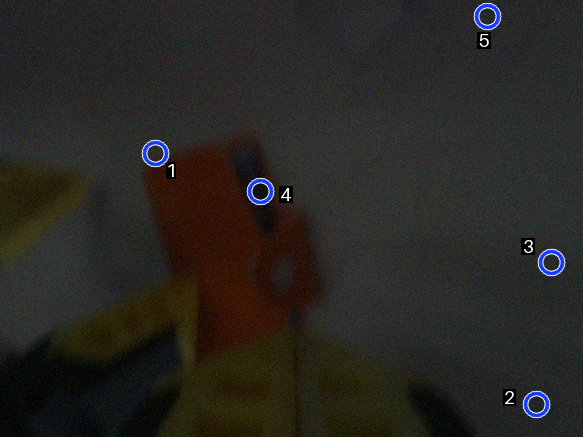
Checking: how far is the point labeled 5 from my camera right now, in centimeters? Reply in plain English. Looks like 9.0 cm.
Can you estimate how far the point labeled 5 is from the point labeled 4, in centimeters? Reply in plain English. Estimated: 9.0 cm.
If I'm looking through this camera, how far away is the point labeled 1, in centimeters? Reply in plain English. Approximately 18.0 cm.
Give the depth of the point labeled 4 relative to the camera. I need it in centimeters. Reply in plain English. It's 14.1 cm away.
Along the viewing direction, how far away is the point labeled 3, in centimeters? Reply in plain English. It's roughly 9.5 cm from the lens.
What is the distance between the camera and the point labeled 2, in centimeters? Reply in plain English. Estimated at 10.6 cm.
